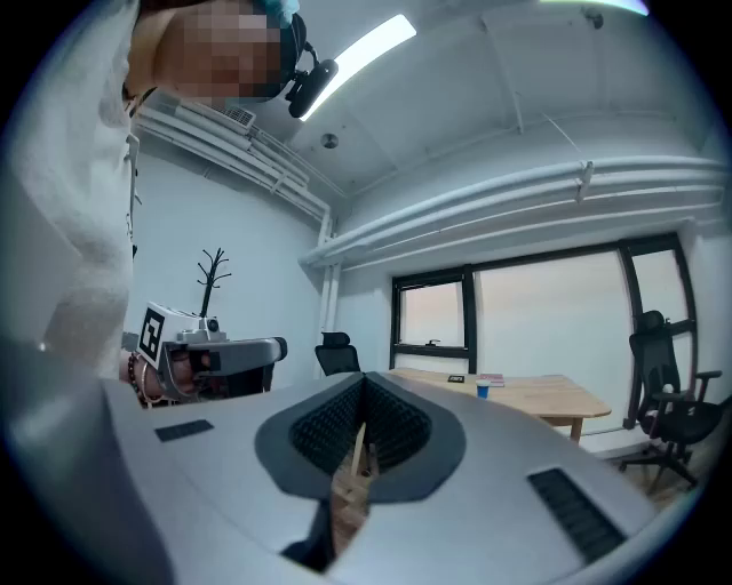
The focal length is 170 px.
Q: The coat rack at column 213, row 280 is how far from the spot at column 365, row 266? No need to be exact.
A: 178 centimeters
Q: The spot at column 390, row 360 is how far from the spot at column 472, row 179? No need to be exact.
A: 222 centimeters
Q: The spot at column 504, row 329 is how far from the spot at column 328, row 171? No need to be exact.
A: 299 centimeters
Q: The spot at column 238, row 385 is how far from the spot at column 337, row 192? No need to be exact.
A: 273 centimeters
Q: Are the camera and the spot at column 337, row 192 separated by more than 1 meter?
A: yes
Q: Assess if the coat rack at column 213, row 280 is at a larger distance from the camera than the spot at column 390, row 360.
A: no
